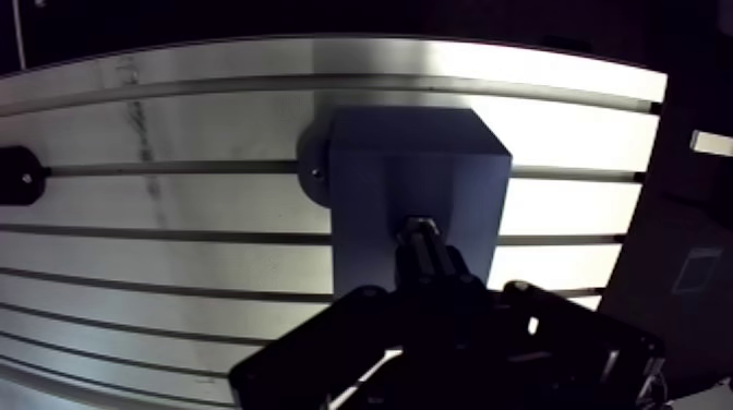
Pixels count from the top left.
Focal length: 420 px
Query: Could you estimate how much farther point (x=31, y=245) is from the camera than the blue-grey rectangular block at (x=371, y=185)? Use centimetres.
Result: 11.0 cm.
